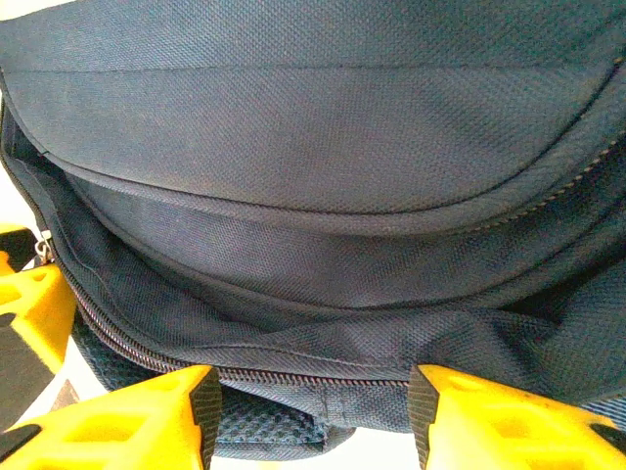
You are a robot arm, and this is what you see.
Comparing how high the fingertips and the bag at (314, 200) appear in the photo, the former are lower.
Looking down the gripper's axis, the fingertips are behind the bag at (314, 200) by 2 cm.
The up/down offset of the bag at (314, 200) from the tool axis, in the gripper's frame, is 4 cm up.
